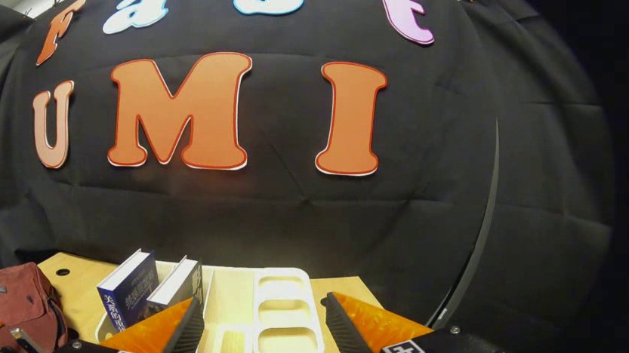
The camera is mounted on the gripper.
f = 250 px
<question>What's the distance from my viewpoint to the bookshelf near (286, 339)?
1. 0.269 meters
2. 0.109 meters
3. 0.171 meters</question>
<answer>1.</answer>
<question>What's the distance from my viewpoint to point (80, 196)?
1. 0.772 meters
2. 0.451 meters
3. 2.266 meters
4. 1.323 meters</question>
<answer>2.</answer>
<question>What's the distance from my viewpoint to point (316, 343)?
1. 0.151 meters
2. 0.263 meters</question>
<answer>2.</answer>
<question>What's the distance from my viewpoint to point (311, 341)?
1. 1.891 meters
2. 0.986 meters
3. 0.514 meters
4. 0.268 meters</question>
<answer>4.</answer>
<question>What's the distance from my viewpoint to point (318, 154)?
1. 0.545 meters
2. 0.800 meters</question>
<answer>1.</answer>
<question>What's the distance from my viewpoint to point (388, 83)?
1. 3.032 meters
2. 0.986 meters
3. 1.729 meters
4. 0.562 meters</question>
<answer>4.</answer>
